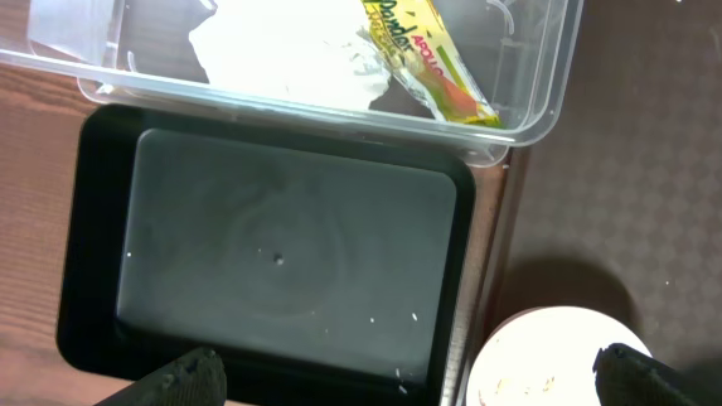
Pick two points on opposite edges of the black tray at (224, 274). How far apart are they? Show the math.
Real span ≈ 27.4 cm
Edge pixels: (70, 233), (455, 297)
Apparent span = √((455 - 70)² + (297 - 233)²) = 390 px
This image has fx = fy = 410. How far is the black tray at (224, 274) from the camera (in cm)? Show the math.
Depth = focal length × real span / apparent span = 410 × 27.4 / 390 = 28.8 cm
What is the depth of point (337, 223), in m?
0.306
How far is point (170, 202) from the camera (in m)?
0.315
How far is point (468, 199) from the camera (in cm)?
28.8
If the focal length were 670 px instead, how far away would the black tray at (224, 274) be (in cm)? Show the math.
Depth = focal length × real span / apparent span = 670 × 27.4 / 390 = 47.1 cm
